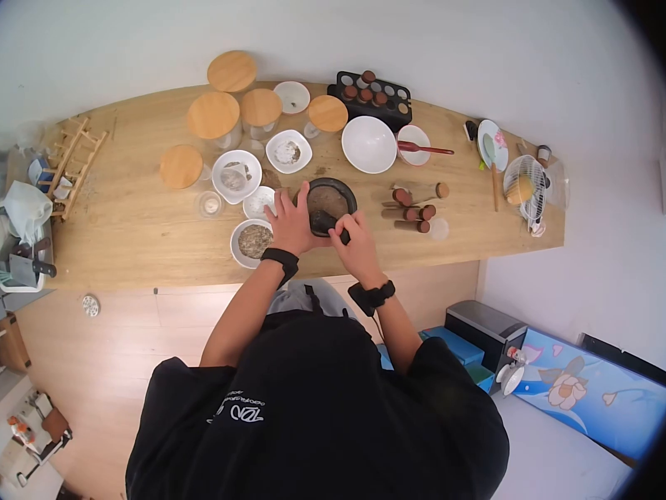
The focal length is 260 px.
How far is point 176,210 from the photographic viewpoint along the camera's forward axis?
51.7 centimetres

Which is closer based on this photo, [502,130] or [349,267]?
[349,267]

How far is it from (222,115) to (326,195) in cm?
29.2

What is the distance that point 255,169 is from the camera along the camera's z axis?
54.8 cm

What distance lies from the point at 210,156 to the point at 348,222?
366mm

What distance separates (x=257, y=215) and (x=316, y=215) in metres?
0.15

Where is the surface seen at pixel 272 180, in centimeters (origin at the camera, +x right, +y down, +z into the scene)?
(-14.3, -16.9, 59.0)

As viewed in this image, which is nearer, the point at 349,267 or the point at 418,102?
the point at 349,267

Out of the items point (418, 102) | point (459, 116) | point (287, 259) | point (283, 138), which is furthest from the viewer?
point (459, 116)

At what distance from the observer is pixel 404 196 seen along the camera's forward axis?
563 mm

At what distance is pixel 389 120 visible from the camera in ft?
1.88

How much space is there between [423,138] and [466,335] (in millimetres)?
1513

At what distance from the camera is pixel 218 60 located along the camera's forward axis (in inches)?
14.08

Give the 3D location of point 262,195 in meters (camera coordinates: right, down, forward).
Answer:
(-0.166, -0.130, 0.585)

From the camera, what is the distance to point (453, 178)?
2.507 feet

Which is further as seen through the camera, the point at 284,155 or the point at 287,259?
the point at 284,155

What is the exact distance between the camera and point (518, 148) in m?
0.84

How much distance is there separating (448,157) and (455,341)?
1.30 meters

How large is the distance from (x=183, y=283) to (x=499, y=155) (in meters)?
1.15

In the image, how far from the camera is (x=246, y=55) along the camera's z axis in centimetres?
38.4

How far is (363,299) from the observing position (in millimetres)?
504

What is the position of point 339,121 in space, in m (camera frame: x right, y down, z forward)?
(0.020, -0.271, 0.496)

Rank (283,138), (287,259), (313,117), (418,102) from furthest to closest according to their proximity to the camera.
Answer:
(418,102) > (283,138) > (313,117) > (287,259)
